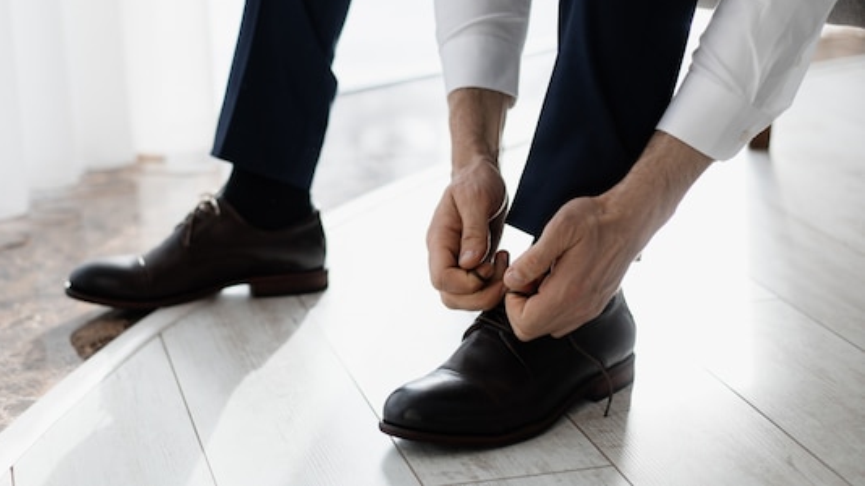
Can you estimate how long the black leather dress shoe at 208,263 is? 0.27 m
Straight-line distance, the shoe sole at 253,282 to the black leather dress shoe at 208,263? 0.06 m
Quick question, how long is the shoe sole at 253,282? 0.27 m
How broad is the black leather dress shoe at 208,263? 0.09 m
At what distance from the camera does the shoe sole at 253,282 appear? 1.93 m
